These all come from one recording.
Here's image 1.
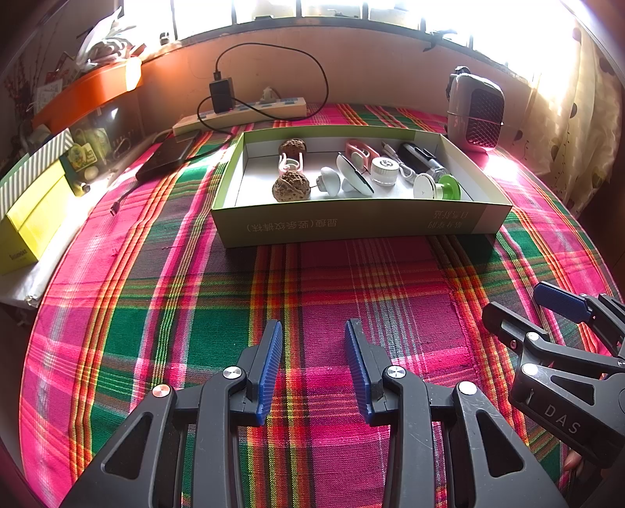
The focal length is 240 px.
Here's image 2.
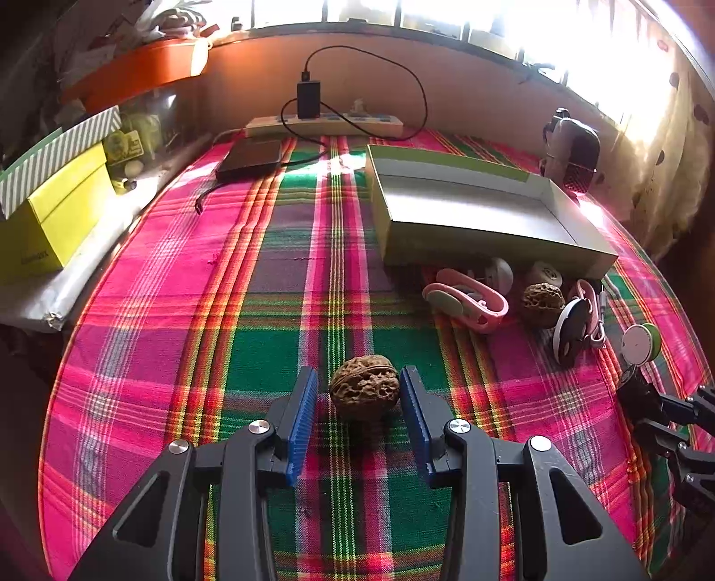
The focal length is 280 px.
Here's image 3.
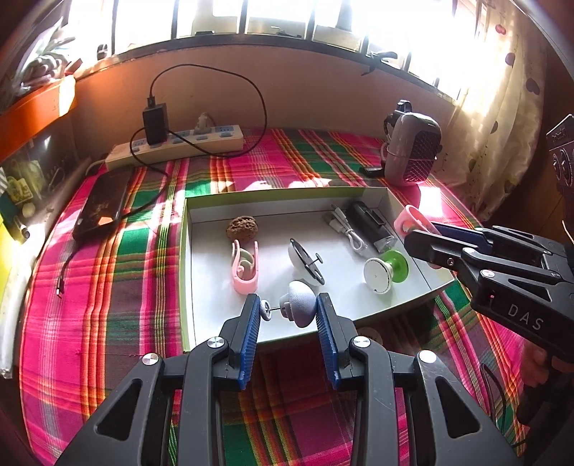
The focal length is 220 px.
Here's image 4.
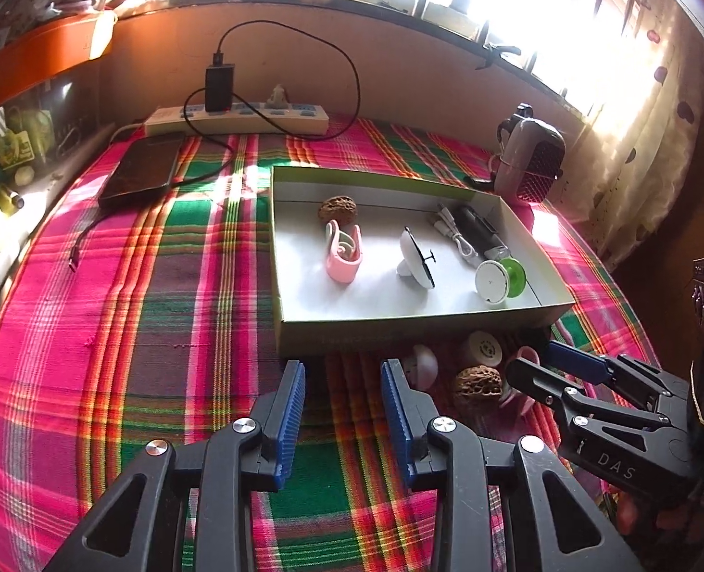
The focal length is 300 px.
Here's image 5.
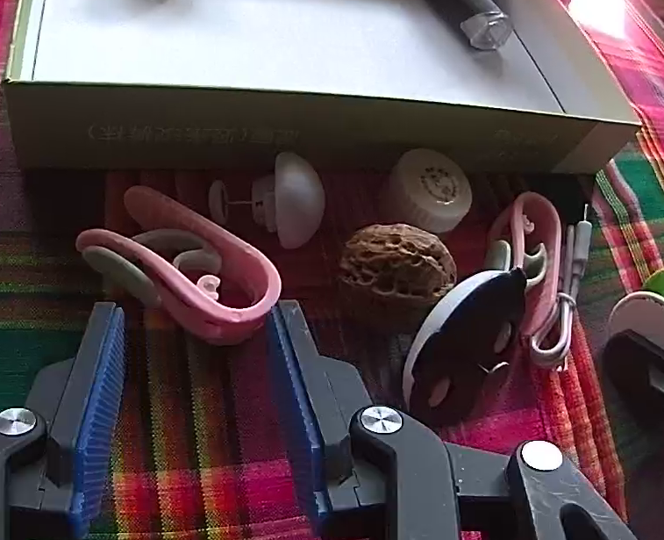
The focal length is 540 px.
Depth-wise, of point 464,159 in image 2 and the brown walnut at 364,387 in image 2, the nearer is the brown walnut at 364,387 in image 2.
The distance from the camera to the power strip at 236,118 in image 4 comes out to 31.6 centimeters.
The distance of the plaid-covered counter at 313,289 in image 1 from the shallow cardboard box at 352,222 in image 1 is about 5.1 centimeters.
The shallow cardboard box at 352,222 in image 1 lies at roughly 15.5 centimeters from the camera.
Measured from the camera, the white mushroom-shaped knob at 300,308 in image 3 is 10.7 centimeters away.
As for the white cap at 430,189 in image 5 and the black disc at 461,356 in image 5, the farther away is the white cap.
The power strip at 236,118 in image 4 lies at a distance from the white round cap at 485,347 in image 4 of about 37.2 centimeters.
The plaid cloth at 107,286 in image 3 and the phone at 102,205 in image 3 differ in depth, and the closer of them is the plaid cloth.
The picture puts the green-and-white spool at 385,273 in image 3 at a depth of 17.4 centimeters.
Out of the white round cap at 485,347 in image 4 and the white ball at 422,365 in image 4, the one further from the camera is the white round cap.
